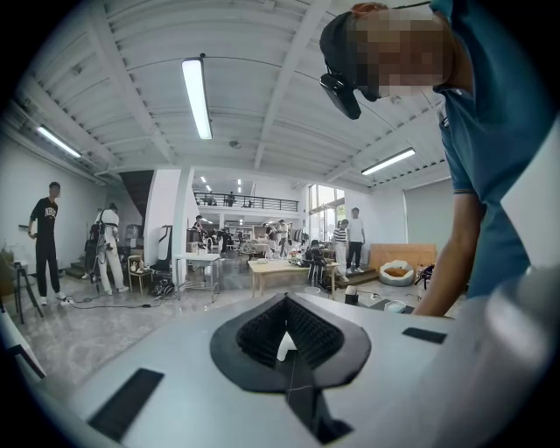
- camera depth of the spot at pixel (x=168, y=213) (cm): 291
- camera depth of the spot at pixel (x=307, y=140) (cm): 212
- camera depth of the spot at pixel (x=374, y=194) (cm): 387
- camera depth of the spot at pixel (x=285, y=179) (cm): 323
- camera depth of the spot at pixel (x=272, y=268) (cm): 178
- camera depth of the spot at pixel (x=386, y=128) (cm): 150
